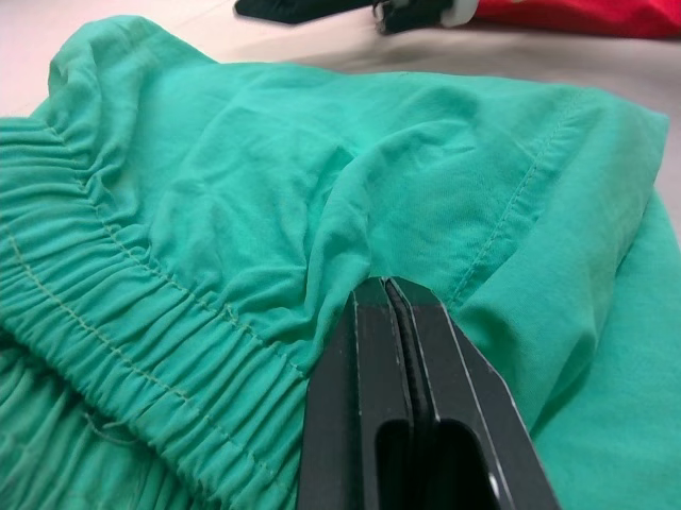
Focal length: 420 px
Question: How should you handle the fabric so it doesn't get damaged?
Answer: I should grip it gently and lift it slowly, without tugging on the stitching.

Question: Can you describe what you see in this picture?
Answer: My black gripper is up against a crumpled green garment with a gathered elastic band, lying on a pale surface, with a black object and something red behind it.

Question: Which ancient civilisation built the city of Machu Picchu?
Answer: The Inca built Machu Picchu, in what is now Peru.

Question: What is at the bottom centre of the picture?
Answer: It's my black gripper, with its fingers close together.

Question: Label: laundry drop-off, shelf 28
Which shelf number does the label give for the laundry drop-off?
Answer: Shelf 28

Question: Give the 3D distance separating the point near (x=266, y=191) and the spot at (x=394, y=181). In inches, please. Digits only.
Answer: 1.4

